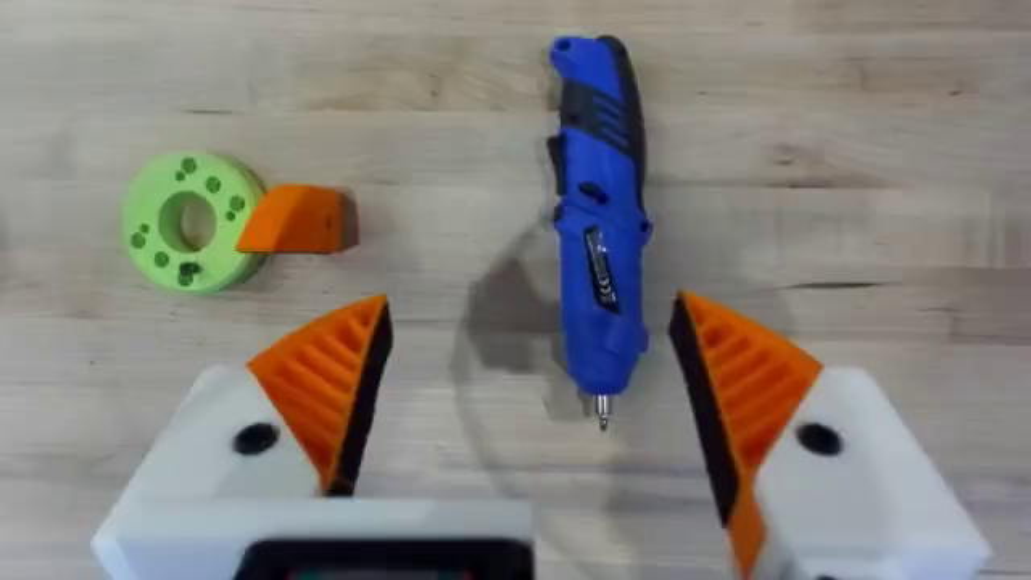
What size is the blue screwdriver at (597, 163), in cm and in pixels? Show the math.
Real span ≈ 19.9 cm
Edge pixels: (588, 38), (616, 395)
Apparent span = sqrt((616 - 588)^2 + (395 - 38)^2) = 358 px
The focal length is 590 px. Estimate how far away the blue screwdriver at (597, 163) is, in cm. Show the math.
Depth = focal length * real span / apparent span = 590 * 19.9 / 358 = 32.8 cm
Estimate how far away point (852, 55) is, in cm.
34.9
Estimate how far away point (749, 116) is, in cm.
35.4
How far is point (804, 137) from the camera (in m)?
0.353
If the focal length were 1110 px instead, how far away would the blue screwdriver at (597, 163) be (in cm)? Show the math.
Depth = focal length * real span / apparent span = 1110 * 19.9 / 358 = 61.7 cm
